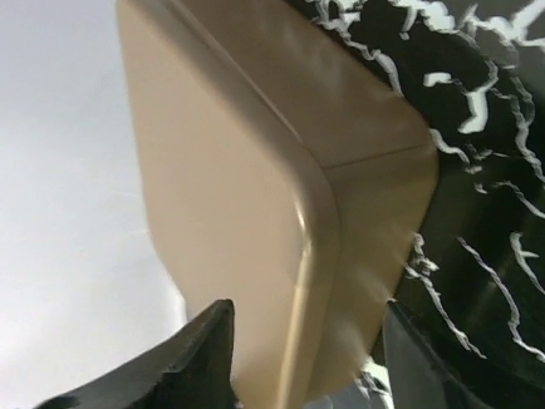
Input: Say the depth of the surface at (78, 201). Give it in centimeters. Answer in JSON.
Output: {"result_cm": 58.1}
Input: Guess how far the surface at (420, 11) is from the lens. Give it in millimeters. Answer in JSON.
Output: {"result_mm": 171}
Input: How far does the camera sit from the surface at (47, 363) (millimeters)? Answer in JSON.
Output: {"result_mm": 753}
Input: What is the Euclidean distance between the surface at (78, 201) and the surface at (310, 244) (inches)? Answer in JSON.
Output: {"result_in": 19.1}
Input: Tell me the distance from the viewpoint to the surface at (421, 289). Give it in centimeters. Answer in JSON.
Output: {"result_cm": 20.7}
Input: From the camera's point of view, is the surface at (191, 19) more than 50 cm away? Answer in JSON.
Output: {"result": false}
